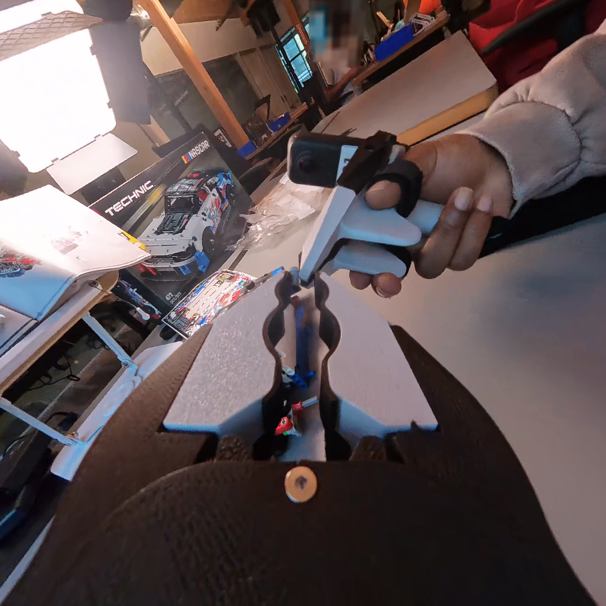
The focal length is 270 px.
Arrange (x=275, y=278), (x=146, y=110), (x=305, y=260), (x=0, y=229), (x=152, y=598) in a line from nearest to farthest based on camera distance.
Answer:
(x=152, y=598) < (x=275, y=278) < (x=305, y=260) < (x=0, y=229) < (x=146, y=110)

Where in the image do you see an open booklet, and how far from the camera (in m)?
(50, 242), 0.407 m

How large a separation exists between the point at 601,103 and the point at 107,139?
814mm

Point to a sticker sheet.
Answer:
[211,301]

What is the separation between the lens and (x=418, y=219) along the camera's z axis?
0.638 ft

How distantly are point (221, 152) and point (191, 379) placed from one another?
1.61 metres

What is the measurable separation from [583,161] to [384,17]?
4692mm

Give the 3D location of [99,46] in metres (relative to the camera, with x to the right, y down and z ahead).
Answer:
(-0.343, -0.434, 0.449)

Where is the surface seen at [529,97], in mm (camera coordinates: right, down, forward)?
(167, -152, 196)

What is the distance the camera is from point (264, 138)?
311.6 cm

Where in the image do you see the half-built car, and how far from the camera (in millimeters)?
(300, 378), 256 millimeters

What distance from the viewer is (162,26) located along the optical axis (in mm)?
3247

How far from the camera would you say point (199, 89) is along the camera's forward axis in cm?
367.9

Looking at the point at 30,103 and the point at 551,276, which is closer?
the point at 551,276

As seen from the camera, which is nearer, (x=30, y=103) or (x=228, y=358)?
(x=228, y=358)

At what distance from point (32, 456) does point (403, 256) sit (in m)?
0.59

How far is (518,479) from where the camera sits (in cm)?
5.5

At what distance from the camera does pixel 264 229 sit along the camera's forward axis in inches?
23.89

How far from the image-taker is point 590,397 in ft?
0.49

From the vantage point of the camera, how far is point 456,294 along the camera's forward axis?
0.25 metres
